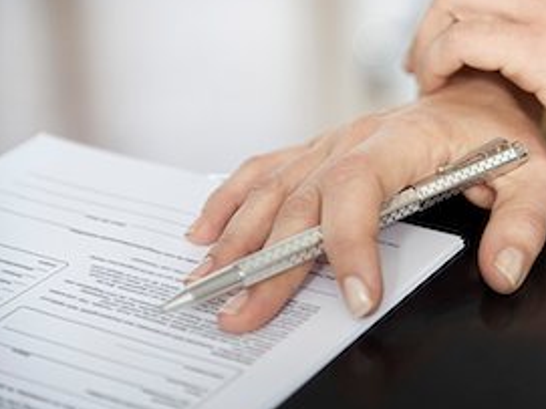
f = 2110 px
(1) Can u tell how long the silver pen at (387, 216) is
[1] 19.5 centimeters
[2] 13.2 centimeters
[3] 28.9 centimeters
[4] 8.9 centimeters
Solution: 2
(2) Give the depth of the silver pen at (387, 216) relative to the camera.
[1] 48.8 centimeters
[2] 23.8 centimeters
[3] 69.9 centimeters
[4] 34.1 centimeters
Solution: 3
